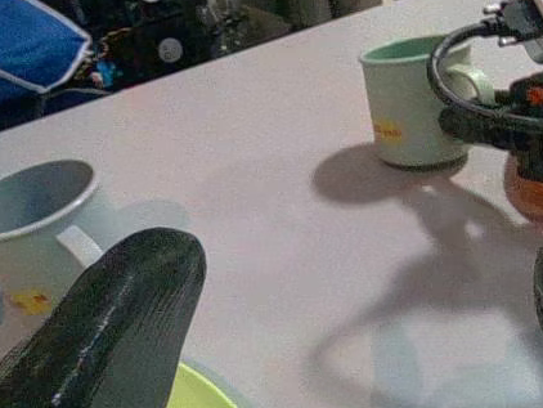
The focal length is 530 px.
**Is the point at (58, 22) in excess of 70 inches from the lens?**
No.

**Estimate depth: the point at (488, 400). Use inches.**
Somewhere near 8.4 inches.

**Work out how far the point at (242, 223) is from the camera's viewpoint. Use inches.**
14.5 inches or so.

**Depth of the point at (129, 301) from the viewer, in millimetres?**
It's about 73 millimetres away.

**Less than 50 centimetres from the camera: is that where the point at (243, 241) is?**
Yes.

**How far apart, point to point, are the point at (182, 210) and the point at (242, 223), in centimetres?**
Roughly 5.7 centimetres.

